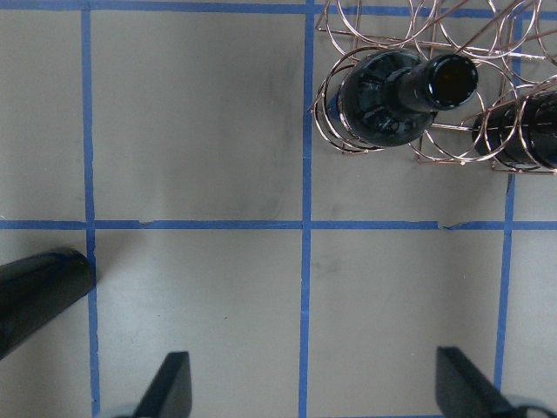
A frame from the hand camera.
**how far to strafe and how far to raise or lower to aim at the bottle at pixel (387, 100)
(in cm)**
5.9 cm to the right, then 12.0 cm up

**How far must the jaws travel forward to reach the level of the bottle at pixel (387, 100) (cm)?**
about 11.7 cm

